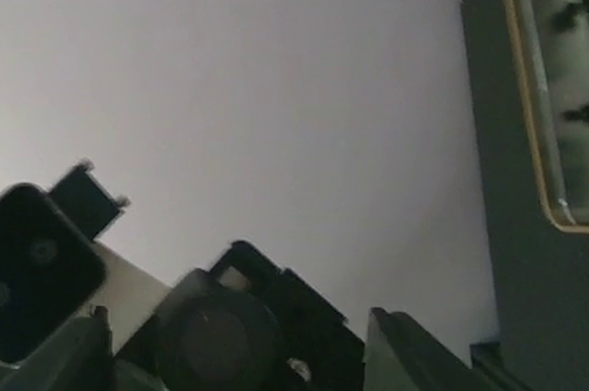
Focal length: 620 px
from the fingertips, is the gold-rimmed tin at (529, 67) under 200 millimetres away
nope
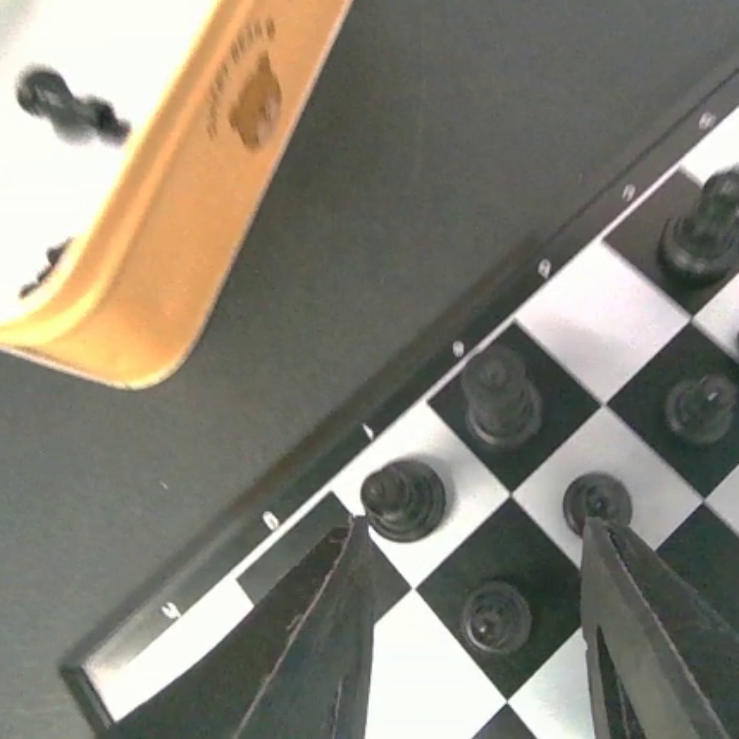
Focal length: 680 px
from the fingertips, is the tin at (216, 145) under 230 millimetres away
yep
